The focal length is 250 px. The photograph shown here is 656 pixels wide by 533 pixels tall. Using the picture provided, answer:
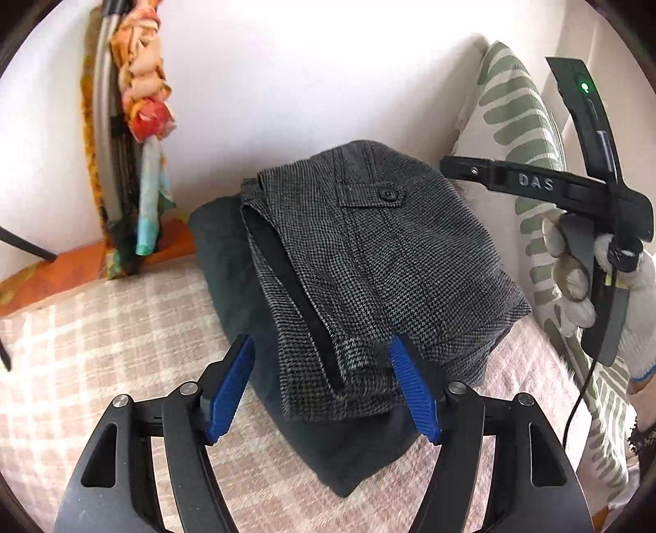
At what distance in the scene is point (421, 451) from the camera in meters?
0.174

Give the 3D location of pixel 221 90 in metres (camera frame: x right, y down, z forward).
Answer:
(-0.112, -0.200, 0.210)

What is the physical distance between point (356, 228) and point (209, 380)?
16.5cm

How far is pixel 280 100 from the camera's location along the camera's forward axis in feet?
0.843

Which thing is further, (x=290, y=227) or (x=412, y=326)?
(x=290, y=227)

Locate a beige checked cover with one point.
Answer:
(103, 328)

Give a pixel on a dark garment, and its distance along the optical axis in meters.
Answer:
(230, 263), 0.197 meters

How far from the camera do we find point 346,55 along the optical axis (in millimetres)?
239

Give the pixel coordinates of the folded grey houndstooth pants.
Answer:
(377, 263)

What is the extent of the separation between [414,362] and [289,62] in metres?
0.318

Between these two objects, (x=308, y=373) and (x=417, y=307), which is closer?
(x=308, y=373)

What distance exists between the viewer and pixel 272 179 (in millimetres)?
214

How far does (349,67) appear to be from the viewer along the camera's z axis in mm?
256

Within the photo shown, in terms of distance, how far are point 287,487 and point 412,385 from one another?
149 millimetres

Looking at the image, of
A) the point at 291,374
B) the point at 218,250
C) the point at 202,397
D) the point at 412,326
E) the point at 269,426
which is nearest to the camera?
the point at 202,397

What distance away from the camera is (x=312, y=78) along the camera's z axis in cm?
25.0

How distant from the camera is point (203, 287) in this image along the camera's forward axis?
243 millimetres

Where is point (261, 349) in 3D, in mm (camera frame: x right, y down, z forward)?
(-42, 53, 164)

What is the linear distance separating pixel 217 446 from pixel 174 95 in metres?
0.333

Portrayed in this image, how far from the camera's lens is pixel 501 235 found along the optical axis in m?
0.392
